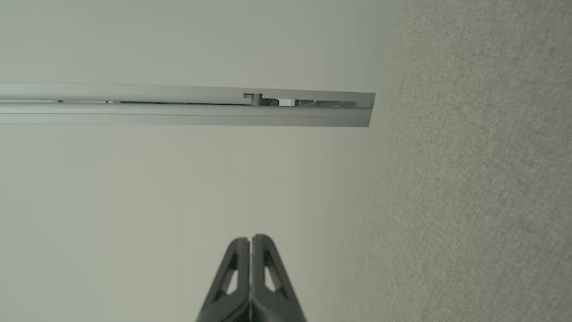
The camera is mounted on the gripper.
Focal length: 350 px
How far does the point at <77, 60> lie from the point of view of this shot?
19.7 inches
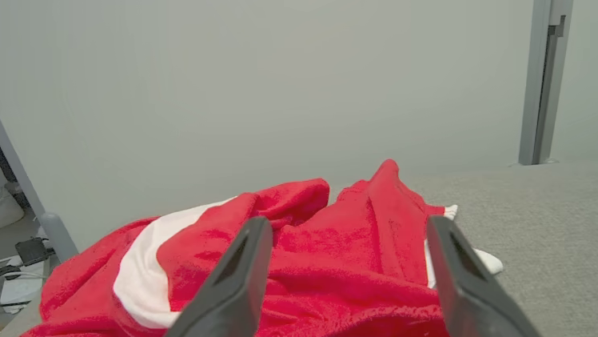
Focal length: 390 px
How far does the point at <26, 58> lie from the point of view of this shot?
28.7 inches
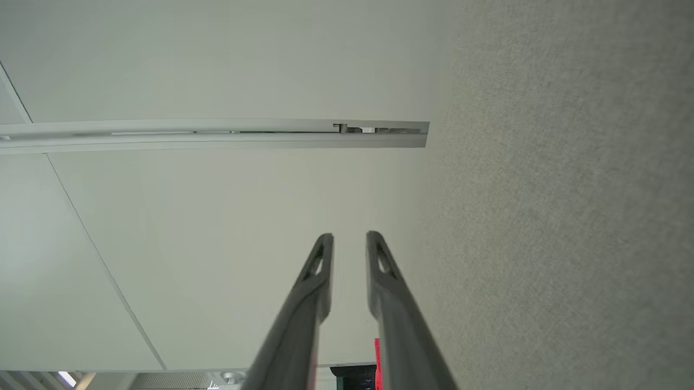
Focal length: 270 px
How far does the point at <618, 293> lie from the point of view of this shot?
4.5 inches
